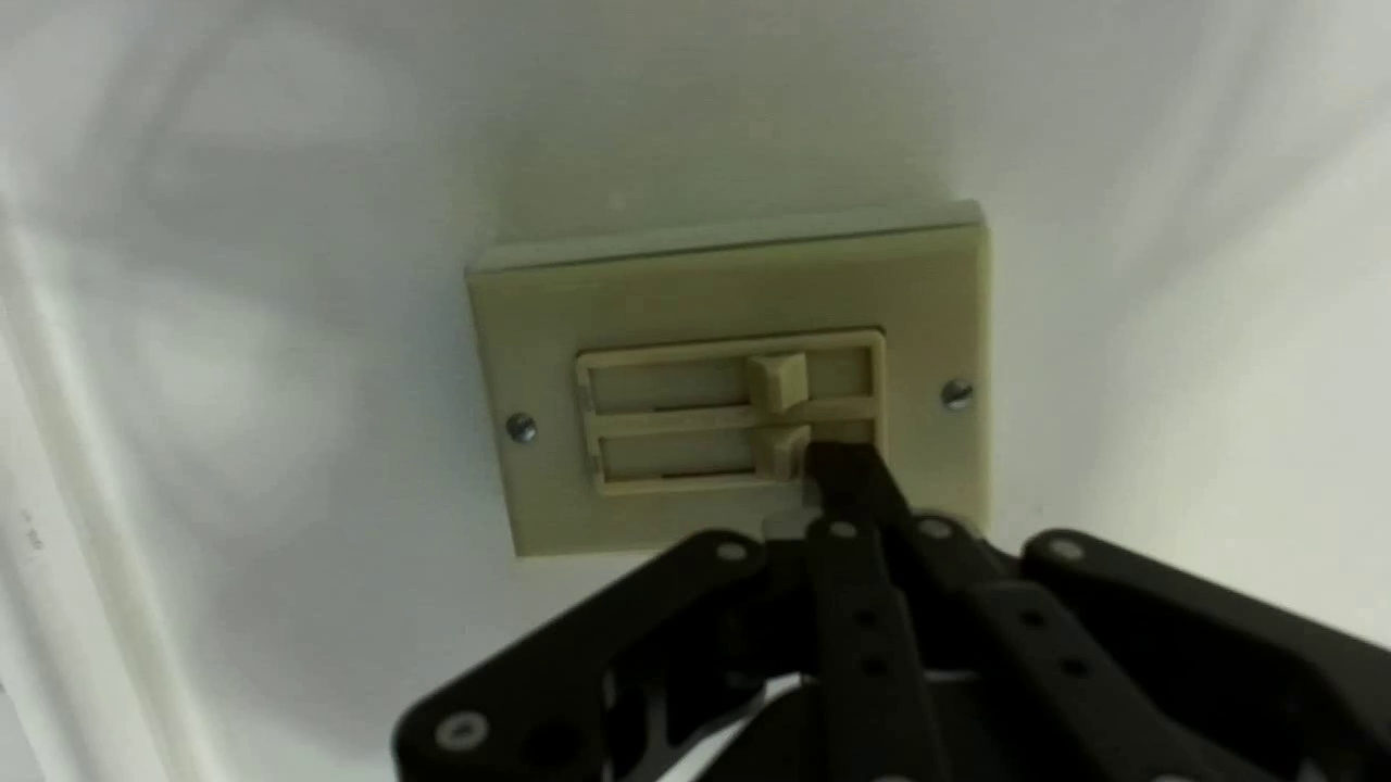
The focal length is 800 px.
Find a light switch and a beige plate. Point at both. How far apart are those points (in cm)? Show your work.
Light switch: pixel (729, 389), depth: about 17.3 cm
Beige plate: pixel (652, 299), depth: about 17.1 cm
Difference across the image: about 2.5 cm
Depth difference = 17.3 - 17.1 = 0.2 cm
Straight-line distance = sqrt(difference across the image^2 + depth difference^2) = sqrt(2.5^2 + 0.2^2) = 2.5 cm
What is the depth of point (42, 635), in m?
0.24
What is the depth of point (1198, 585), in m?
0.11
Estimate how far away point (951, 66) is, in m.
0.19
